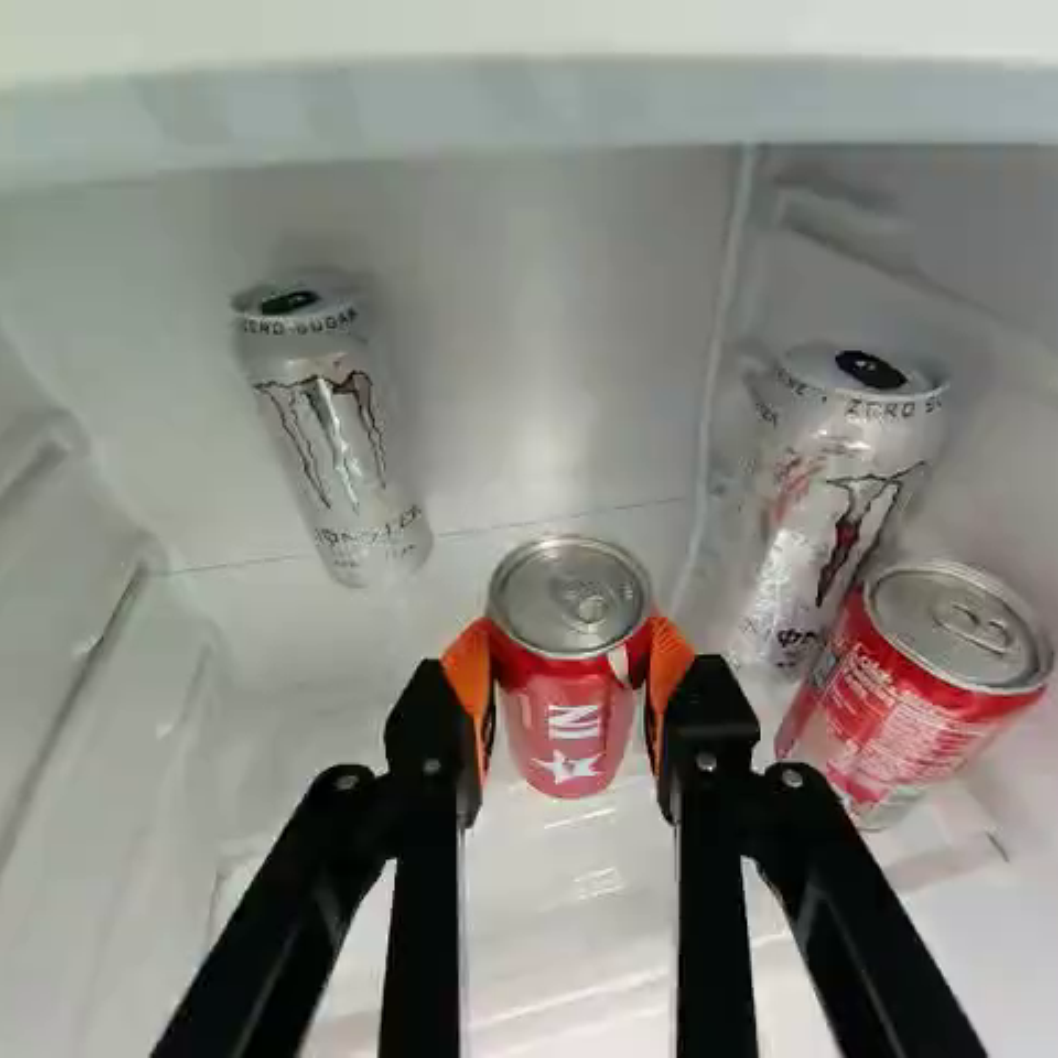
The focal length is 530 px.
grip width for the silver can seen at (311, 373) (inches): 2.0
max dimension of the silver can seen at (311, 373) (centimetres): 15.5
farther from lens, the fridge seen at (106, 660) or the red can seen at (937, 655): fridge
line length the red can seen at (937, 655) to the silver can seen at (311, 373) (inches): 9.8
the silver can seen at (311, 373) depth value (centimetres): 21.8
